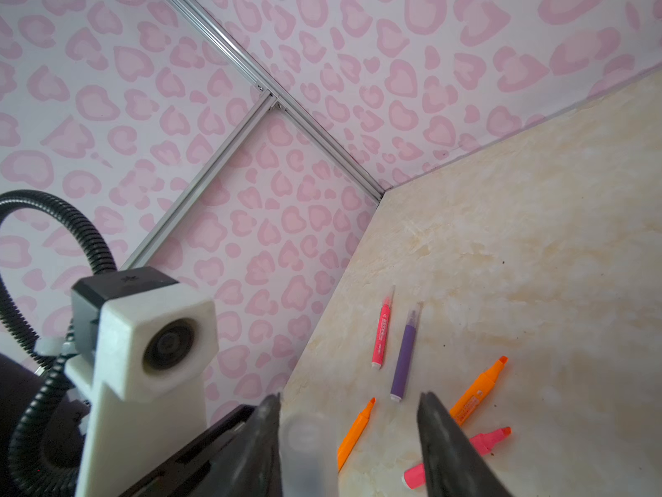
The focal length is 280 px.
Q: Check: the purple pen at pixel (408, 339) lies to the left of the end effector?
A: No
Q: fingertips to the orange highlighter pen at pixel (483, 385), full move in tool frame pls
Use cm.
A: Right by 13.9 cm; down by 15.1 cm; forward by 13.0 cm
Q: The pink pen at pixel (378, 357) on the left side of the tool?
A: No
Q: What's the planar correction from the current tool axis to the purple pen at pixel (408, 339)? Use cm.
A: Right by 9.1 cm; down by 19.7 cm
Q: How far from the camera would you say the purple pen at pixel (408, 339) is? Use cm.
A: 39.6 cm
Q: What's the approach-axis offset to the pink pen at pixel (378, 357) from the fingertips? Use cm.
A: 24.9 cm
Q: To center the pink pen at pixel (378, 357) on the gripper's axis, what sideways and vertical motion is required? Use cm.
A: Right by 5.2 cm; down by 24.0 cm
